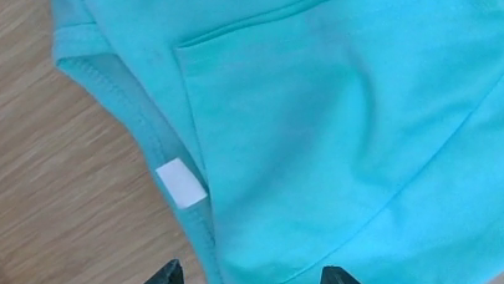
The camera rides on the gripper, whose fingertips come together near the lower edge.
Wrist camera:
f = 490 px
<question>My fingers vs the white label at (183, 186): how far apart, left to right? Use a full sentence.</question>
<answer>I need to move sideways to line up with the white label at (183, 186), and the move is 3.9 cm left.</answer>
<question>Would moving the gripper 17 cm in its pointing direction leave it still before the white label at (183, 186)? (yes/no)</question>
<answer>No.</answer>
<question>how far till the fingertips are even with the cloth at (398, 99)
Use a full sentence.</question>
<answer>Counting only the direction the gripper points, the cloth is ahead of the jaw tips by 10.4 cm.</answer>
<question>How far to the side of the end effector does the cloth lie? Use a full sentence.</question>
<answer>In the left-right direction, the cloth is displaced from the claw by 6.6 cm right.</answer>
